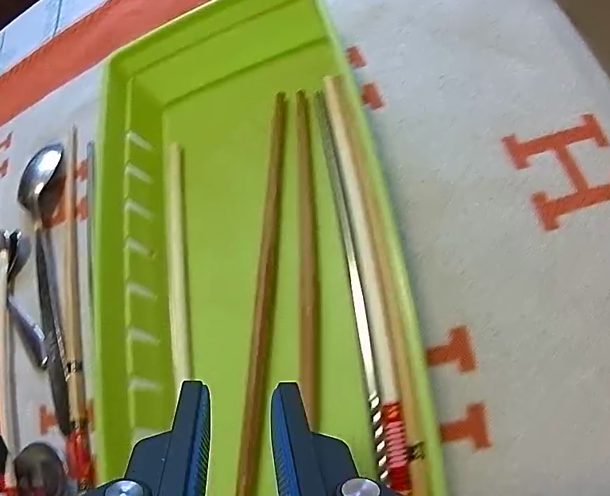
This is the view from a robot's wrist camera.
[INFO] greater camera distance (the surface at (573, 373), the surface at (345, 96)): the surface at (345, 96)
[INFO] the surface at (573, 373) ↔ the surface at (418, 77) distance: 14.3 centimeters
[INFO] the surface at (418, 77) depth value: 21.5 centimeters
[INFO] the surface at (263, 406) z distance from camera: 18.7 centimeters
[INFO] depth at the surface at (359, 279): 18.6 centimeters
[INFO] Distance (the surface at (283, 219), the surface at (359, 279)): 4.7 centimeters
